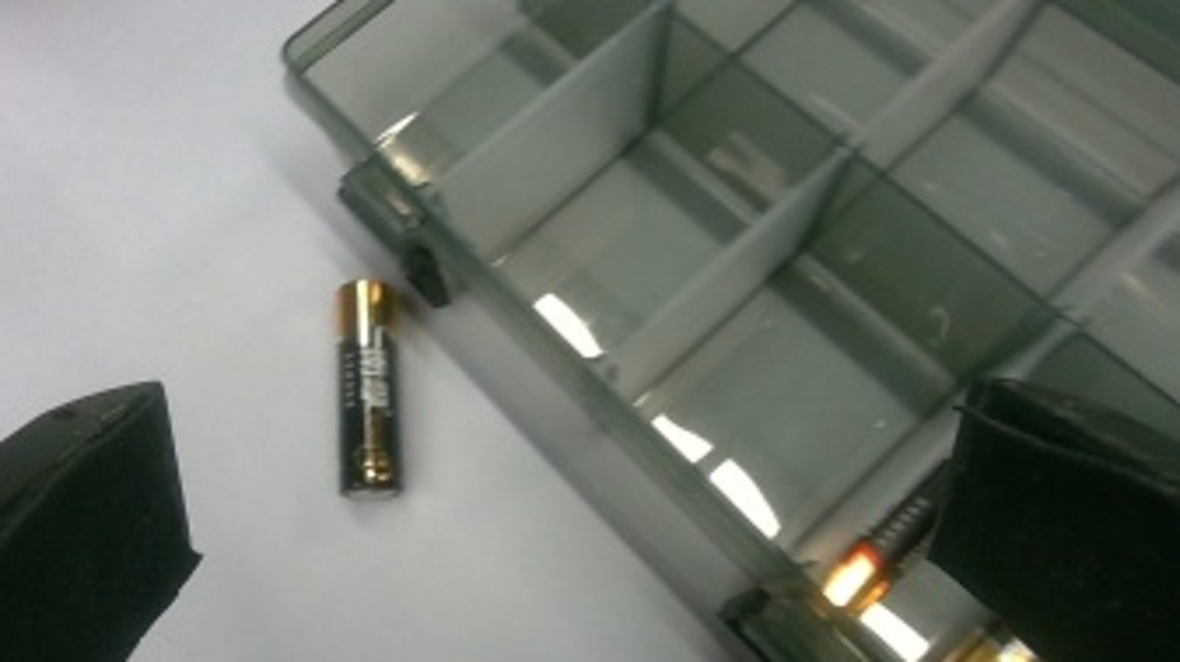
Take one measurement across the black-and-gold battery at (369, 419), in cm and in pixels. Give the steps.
Actual span ≈ 4.9 cm
Edge pixels: (367, 281), (371, 495)
Span in the image = sqrt((371 - 367)^2 + (495 - 281)^2) = 214 px
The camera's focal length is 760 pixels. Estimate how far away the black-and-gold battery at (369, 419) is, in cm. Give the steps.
Depth = focal length * actual span / span in the image = 760 * 4.9 / 214 = 17.4 cm
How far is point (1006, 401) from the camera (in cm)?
7.6
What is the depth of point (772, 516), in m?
0.162
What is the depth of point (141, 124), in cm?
20.7
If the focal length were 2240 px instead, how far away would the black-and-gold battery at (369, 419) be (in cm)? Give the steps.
Depth = focal length * actual span / span in the image = 2240 * 4.9 / 214 = 51.3 cm
